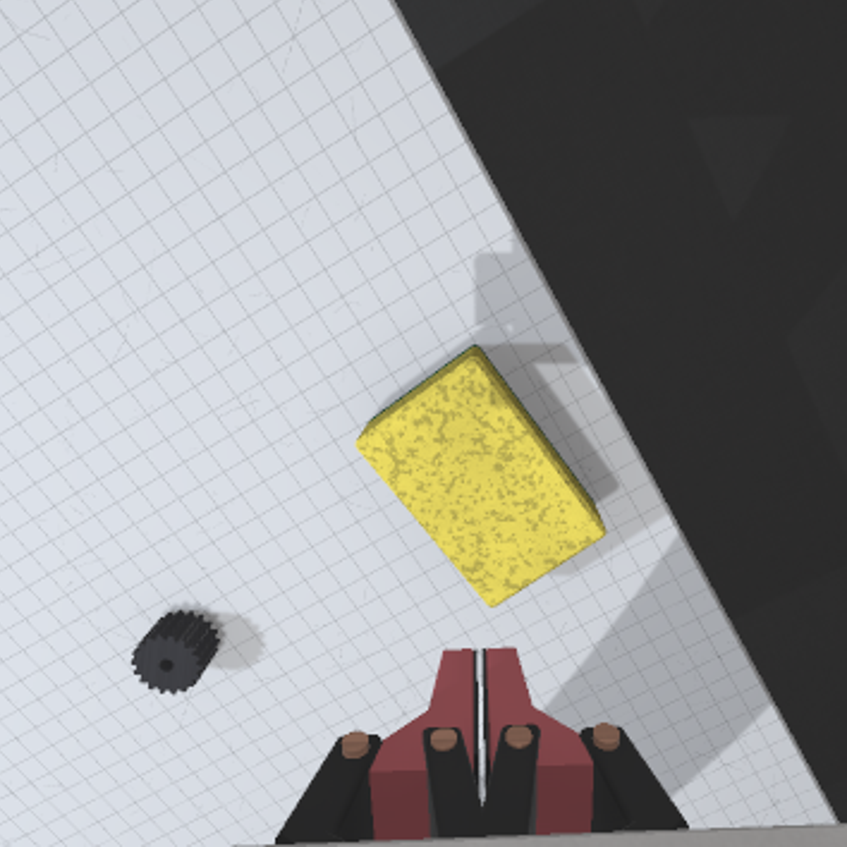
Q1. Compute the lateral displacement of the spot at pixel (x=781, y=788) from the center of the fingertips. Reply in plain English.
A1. Laterally, the spot at pixel (x=781, y=788) lies away from the gripper tips by 16.1 cm right.

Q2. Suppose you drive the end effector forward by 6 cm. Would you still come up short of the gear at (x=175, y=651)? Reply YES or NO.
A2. YES.

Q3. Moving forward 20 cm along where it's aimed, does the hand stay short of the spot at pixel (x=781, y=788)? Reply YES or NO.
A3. NO.

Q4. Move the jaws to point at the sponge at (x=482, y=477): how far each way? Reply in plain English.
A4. The gripper is lined up with the sponge at (x=482, y=477) once it moves 0.2 cm right and 0.3 cm up.

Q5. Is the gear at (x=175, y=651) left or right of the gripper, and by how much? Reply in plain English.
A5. Measured sideways from the fingers, the position of the gear at (x=175, y=651) is 13.5 cm left.

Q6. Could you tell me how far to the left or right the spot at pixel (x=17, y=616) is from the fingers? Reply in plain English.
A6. Compared with the fingertips, the spot at pixel (x=17, y=616) sits off to the side by 21.8 cm left.

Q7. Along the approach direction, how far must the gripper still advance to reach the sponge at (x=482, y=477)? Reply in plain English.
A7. Depth-wise, along the approach, the sponge at (x=482, y=477) lies in front of the fingers by 11.3 cm.

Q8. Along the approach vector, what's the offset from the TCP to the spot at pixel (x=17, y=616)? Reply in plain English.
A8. The forward distance from the fingertips along the tool axis to the spot at pixel (x=17, y=616) is 14.7 cm.

